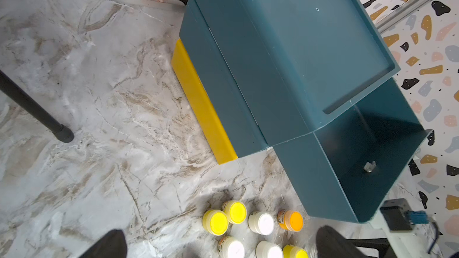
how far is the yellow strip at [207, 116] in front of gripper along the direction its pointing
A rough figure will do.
Roughly 23 centimetres.

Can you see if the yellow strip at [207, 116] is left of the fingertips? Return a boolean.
True

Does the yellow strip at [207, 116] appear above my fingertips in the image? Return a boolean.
True.

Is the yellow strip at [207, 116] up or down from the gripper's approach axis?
Down.

